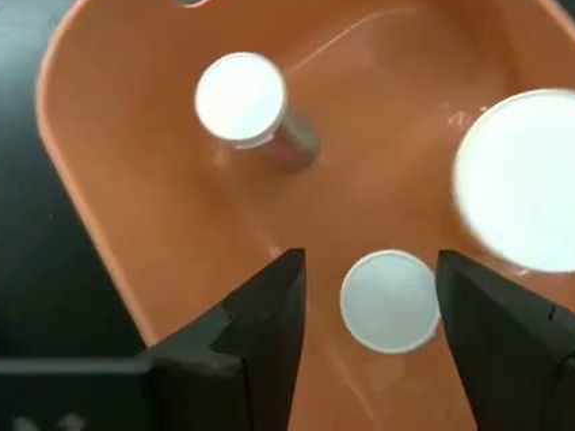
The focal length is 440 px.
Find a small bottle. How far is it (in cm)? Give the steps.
Pixel: (246, 114)
Opposite edges: (243, 148), (280, 74)
Size in the image = √((280 - 243)² + (148 - 74)²) = 83 px
Actual size ≈ 2.5 cm
Depth = focal length · actual size / size in the image = 440 · 2.5 / 83 = 13.3 cm
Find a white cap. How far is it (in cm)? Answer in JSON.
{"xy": [551, 167], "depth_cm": 11.6}
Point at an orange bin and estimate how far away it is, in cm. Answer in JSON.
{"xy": [408, 30], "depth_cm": 19.0}
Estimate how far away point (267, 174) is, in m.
0.19
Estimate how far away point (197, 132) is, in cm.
18.6
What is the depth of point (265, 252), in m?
0.19
